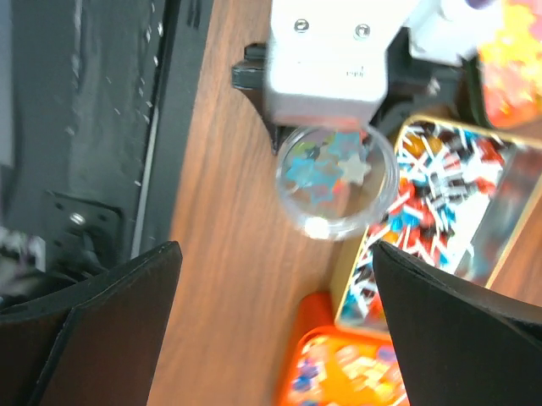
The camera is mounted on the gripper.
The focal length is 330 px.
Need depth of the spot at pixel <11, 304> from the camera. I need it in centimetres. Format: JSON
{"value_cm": 24.5}
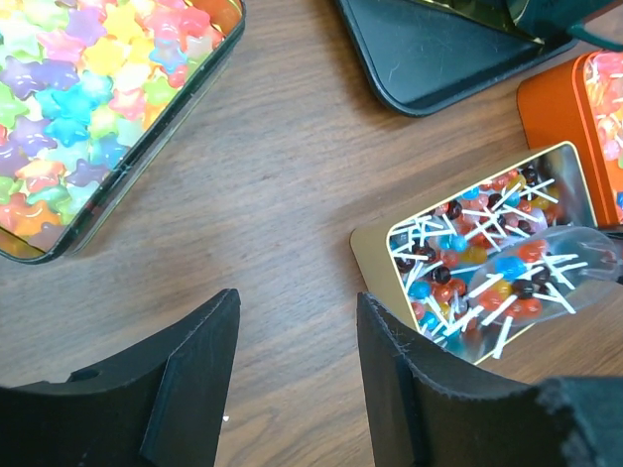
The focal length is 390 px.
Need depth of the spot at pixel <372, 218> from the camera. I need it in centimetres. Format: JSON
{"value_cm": 29.0}
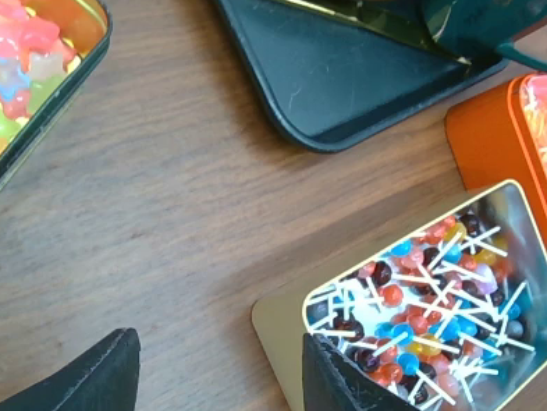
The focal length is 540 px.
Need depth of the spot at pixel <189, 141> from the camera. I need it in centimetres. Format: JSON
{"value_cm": 29.4}
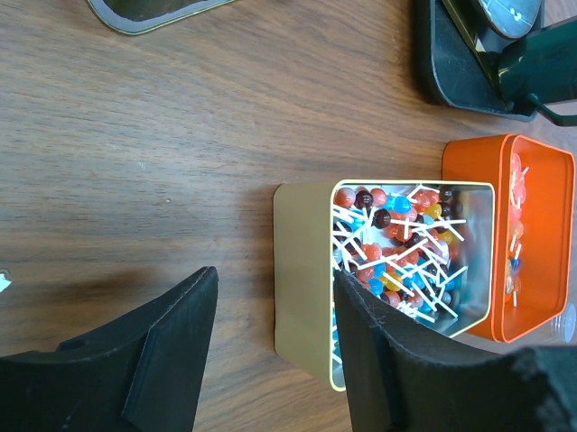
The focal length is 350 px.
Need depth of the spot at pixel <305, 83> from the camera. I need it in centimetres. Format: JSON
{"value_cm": 22.6}
